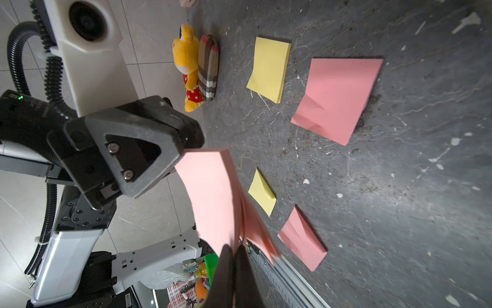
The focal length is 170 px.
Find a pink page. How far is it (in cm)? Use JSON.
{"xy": [340, 79], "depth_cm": 18.5}
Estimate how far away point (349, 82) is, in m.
0.177
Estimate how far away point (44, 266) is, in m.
0.245
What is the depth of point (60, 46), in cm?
11.1
